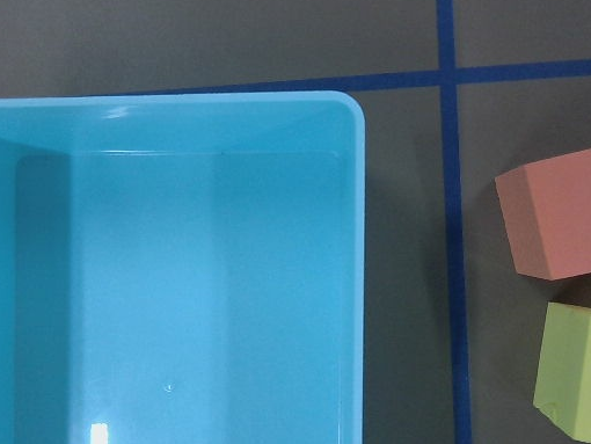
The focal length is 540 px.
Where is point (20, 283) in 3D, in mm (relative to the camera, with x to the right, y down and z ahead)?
(-189, 42, 365)

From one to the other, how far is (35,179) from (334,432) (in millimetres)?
262

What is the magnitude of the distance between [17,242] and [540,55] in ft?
1.19

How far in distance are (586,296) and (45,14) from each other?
1.306 feet

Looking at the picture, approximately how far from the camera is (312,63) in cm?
34.9

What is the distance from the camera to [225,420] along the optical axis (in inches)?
13.78

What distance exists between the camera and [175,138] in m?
0.32

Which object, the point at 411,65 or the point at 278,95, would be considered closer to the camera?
the point at 278,95

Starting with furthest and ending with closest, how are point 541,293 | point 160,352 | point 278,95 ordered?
point 160,352 → point 541,293 → point 278,95

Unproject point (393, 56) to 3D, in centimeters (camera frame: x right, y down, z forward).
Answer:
(6.2, -10.5, 34.4)

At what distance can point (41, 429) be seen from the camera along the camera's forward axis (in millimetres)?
362

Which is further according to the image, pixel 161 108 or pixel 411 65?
pixel 411 65

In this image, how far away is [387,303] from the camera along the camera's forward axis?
0.34 meters

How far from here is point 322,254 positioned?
0.34 m

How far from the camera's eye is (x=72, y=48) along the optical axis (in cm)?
36.6

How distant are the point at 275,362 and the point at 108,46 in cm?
23.8

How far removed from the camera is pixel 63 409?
361mm

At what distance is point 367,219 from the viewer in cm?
34.4

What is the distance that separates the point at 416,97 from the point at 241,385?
0.22 metres

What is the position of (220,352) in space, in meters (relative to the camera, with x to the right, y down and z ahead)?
(-0.049, 0.086, 0.351)

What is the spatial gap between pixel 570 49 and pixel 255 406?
0.30 m

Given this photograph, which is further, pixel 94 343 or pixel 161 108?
pixel 94 343

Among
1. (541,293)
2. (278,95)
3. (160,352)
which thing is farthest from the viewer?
(160,352)
